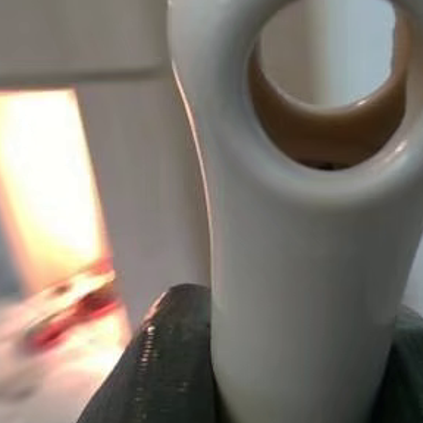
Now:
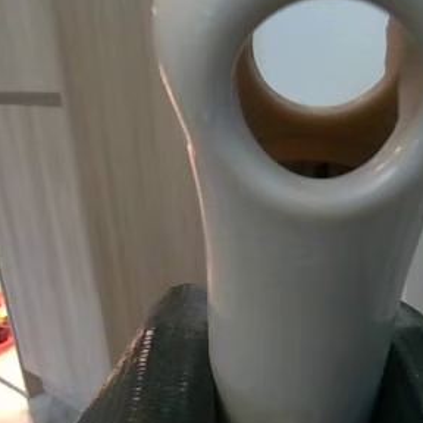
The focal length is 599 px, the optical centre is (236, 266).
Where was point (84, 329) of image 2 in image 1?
hidden
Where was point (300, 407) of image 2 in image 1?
on the gripper
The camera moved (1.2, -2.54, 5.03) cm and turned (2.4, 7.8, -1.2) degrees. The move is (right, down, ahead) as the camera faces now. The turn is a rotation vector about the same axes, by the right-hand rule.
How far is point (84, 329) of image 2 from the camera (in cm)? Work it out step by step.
Same point in image 1: hidden, so can't triangulate
Depth: about 116.2 cm
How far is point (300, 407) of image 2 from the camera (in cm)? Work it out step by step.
Same point in image 1: it moves with the camera, so can't triangulate
Depth: about 6.6 cm
